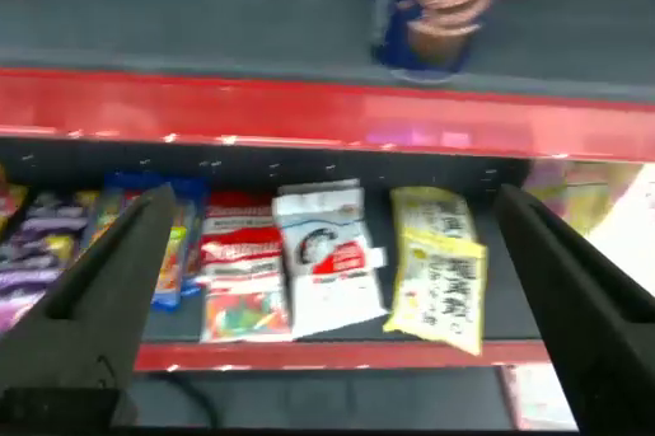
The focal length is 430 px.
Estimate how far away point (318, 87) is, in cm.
26.2
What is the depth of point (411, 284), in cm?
63.6
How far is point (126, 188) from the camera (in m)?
0.689
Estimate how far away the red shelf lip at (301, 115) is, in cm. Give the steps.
Real span: about 3.9 cm
Edges: (301, 146), (303, 83)
Span in the image = sqrt((303 - 301)^2 + (146 - 83)^2) = 63 px
Depth = focal length * real span / span in the image = 430 * 3.9 / 63 = 26.6 cm
